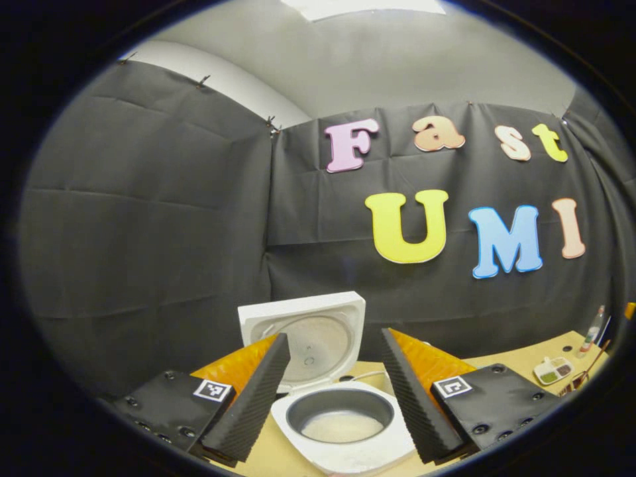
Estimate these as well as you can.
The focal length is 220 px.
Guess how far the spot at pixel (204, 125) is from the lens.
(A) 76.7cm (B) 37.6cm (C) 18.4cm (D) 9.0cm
A

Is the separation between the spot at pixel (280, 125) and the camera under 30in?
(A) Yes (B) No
B

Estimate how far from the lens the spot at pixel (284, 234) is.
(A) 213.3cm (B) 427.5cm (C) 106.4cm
C

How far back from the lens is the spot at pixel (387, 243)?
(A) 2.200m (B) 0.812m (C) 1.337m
B

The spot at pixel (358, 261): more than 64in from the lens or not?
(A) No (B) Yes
A

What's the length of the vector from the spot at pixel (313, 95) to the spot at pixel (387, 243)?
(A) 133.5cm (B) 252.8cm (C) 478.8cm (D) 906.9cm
B

